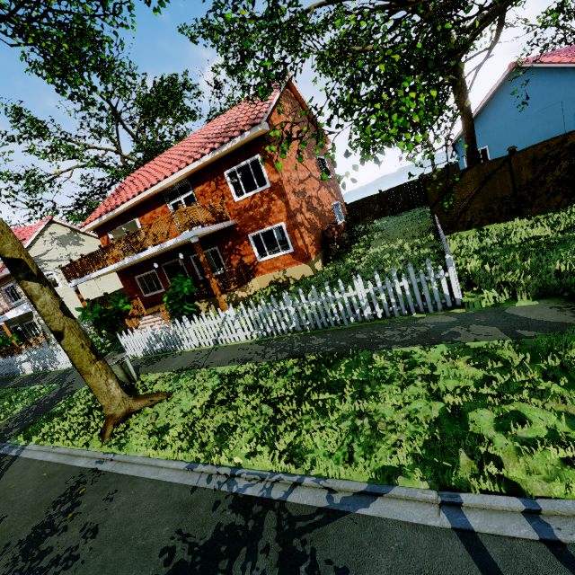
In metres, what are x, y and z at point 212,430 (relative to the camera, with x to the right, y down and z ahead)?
(-1.39, 2.66, 5.34)

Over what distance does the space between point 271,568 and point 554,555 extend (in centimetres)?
245

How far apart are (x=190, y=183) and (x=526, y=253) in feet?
44.1

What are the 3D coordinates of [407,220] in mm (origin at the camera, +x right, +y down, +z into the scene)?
(7692, -4292, 18438)

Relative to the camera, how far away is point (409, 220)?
18.5m

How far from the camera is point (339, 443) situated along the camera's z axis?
157 inches

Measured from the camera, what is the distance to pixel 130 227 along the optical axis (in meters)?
20.1

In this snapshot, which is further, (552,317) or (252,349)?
(252,349)

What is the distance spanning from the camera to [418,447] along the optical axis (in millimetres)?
3529

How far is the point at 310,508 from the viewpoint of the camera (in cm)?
334

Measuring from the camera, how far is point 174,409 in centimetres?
641

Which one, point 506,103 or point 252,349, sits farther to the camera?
point 506,103

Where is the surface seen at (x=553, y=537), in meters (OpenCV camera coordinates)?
(2.21, 2.08, 2.38)

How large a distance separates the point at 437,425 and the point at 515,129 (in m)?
23.6

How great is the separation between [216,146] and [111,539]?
41.4 feet

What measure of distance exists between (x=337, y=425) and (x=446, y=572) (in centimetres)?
205

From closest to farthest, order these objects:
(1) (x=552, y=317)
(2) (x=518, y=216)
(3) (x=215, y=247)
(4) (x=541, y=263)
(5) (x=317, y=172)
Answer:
(1) (x=552, y=317)
(4) (x=541, y=263)
(2) (x=518, y=216)
(3) (x=215, y=247)
(5) (x=317, y=172)

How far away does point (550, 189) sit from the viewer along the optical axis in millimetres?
10312

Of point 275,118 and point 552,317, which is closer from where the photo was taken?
point 552,317

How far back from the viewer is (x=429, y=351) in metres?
5.15

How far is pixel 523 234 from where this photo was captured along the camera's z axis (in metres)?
8.24

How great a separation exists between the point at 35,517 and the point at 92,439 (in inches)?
75.7

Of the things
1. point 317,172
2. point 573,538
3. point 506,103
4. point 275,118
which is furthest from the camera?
point 506,103
